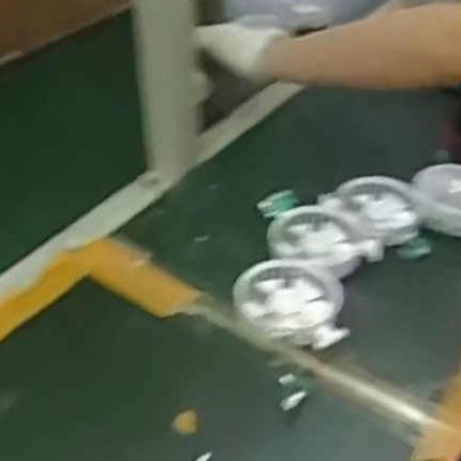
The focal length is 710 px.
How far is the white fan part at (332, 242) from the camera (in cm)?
71.5
